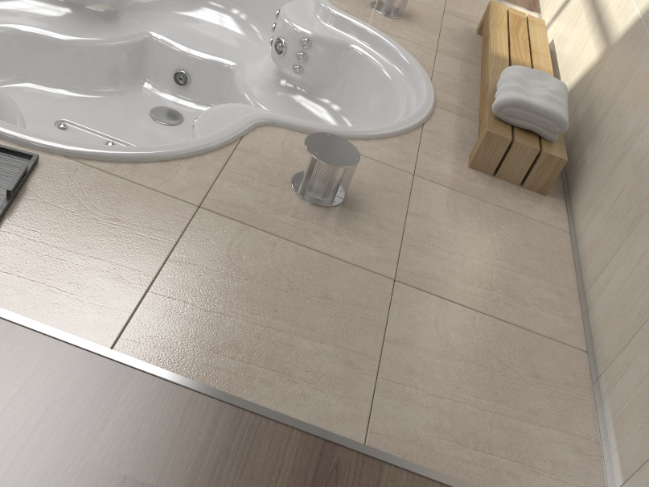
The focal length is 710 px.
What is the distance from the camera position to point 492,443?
55.9 inches

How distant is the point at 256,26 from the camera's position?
3351 millimetres

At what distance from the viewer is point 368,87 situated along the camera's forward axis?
2831mm

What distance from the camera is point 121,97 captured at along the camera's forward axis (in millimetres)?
3128

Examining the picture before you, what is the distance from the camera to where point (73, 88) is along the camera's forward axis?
9.92 ft

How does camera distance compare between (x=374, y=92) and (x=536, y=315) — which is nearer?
(x=536, y=315)

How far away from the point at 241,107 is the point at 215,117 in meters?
0.12

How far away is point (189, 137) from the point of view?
10.0ft

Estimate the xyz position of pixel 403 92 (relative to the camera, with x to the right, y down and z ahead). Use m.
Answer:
(0.29, -0.56, 2.63)

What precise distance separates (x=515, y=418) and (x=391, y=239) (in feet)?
1.80

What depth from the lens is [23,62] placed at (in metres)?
2.93

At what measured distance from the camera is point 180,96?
323 centimetres

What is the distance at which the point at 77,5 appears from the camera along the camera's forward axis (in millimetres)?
2994

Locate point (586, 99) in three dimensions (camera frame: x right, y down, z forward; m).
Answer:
(0.91, -0.50, 2.48)

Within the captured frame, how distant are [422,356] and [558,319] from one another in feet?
1.47

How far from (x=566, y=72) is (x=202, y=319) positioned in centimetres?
205

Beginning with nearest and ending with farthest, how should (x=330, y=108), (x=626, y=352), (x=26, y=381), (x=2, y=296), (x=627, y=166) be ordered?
1. (x=26, y=381)
2. (x=2, y=296)
3. (x=626, y=352)
4. (x=627, y=166)
5. (x=330, y=108)

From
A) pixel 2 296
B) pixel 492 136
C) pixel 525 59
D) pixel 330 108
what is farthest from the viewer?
pixel 330 108

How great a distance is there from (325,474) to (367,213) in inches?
31.7

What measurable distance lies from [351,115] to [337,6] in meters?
0.47

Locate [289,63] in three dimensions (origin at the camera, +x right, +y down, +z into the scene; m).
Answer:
(-0.14, -0.73, 2.89)

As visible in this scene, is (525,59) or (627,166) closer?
(627,166)

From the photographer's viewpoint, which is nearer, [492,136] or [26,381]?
[26,381]
